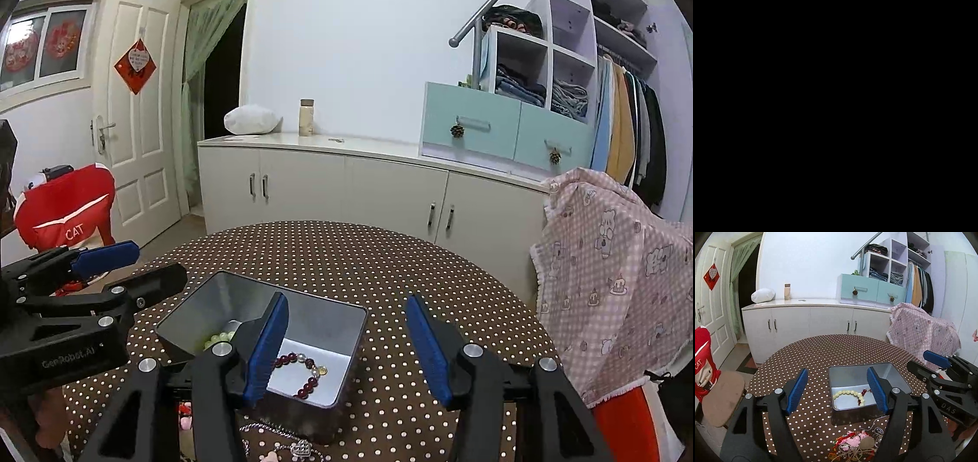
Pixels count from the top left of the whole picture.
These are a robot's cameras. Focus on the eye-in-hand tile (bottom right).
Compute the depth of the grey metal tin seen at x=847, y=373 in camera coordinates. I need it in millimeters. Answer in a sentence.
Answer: Measured from the camera, the grey metal tin seen at x=847, y=373 is 219 mm away.
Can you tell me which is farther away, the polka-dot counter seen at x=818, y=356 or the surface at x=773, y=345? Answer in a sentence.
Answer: Depth comparison of the polka-dot counter seen at x=818, y=356 and the surface at x=773, y=345: the farther is the surface at x=773, y=345.
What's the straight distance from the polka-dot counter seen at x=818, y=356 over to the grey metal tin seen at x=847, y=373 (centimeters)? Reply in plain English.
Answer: Straight-line distance, the polka-dot counter seen at x=818, y=356 to the grey metal tin seen at x=847, y=373: 14.9 cm.
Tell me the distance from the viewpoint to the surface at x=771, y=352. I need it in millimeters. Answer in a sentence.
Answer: The estimated depth of the surface at x=771, y=352 from the camera is 1051 mm.
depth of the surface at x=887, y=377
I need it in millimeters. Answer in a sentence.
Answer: Along the camera's viewing axis, the surface at x=887, y=377 is 235 mm out.
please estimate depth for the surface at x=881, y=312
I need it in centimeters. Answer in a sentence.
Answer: The surface at x=881, y=312 lies at roughly 95.6 cm from the camera.
